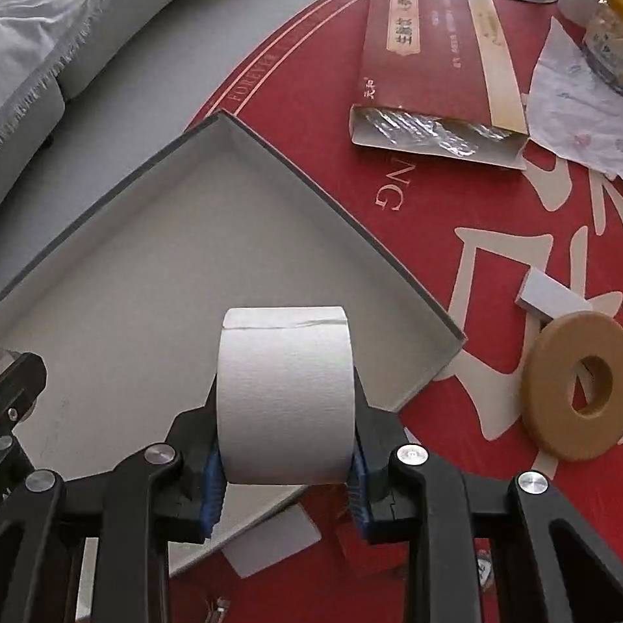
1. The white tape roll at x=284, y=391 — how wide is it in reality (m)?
0.031 metres
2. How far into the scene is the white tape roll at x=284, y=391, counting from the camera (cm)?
8.6 centimetres
